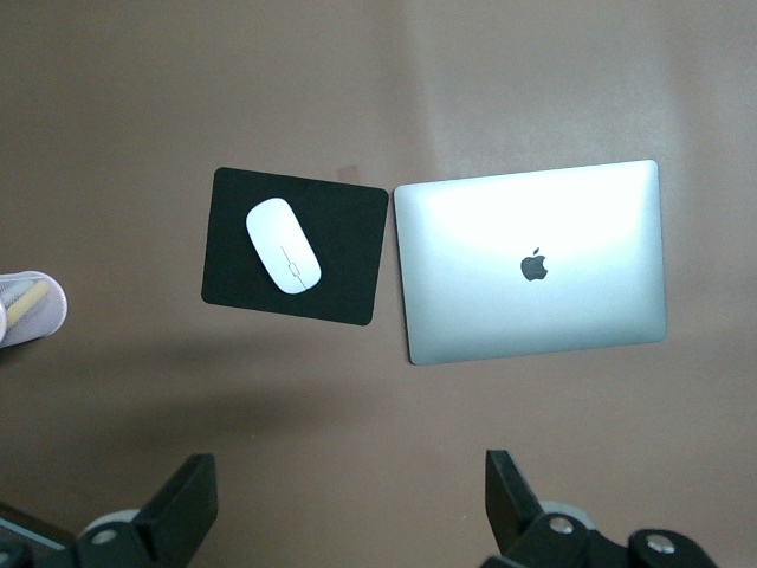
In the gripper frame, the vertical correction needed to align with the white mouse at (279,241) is 84 mm up.
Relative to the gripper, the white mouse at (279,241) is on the left.
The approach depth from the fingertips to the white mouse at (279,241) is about 361 mm.
